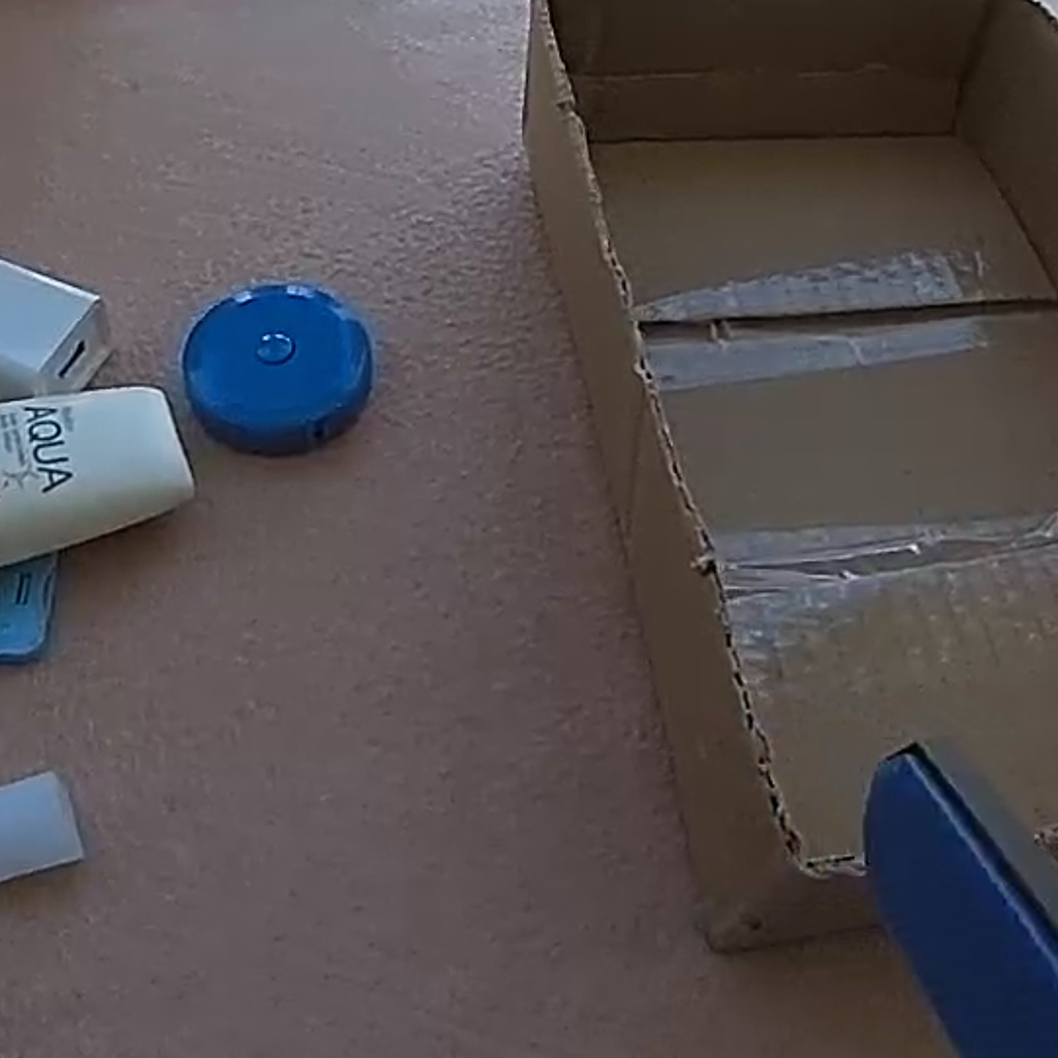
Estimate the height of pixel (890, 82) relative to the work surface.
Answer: 25 mm
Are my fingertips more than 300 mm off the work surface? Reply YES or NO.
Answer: NO
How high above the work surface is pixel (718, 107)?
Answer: 18 mm
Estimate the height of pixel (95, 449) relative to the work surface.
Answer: 23 mm
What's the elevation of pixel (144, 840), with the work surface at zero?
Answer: 0 mm
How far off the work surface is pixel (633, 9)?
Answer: 53 mm
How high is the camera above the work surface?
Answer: 252 mm
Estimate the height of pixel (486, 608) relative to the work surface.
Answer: 0 mm
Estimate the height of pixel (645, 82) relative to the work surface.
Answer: 27 mm
